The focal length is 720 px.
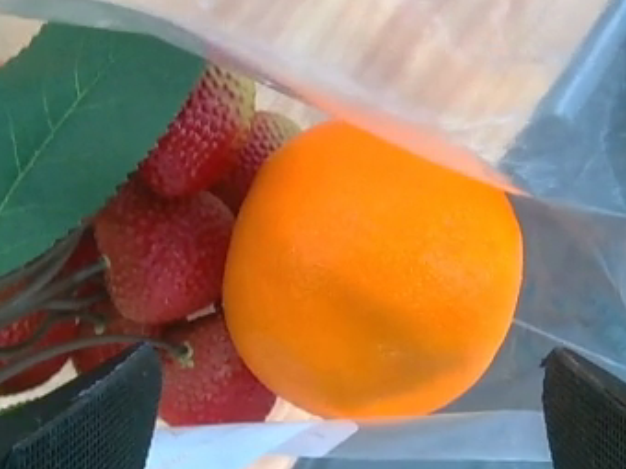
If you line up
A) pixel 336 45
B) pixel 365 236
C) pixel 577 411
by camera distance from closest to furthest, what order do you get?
pixel 577 411 < pixel 365 236 < pixel 336 45

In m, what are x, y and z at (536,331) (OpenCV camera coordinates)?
(0.095, 0.041, 0.297)

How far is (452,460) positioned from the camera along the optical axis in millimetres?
288

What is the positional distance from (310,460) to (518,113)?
167 mm

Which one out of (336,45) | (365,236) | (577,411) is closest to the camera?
(577,411)

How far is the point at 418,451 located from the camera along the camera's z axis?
0.286 m

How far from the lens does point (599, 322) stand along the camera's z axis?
30.4 centimetres

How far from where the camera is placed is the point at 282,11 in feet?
0.923

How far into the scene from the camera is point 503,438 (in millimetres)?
292

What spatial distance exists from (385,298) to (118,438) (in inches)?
2.63

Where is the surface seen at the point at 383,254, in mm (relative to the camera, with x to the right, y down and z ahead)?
(16, 5, 165)

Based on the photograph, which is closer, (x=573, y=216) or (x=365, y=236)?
(x=365, y=236)

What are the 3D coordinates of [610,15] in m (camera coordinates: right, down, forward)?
(0.131, -0.096, 0.313)

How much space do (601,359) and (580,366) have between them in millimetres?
190

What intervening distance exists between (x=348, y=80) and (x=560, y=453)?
186 mm

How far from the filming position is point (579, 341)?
0.990ft

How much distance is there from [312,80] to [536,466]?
0.606ft

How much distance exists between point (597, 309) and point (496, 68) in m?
0.112

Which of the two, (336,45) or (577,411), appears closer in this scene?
(577,411)

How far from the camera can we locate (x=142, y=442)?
142mm

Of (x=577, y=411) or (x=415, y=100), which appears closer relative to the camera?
(x=577, y=411)

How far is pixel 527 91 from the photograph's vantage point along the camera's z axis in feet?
0.996

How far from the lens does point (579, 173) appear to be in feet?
0.998
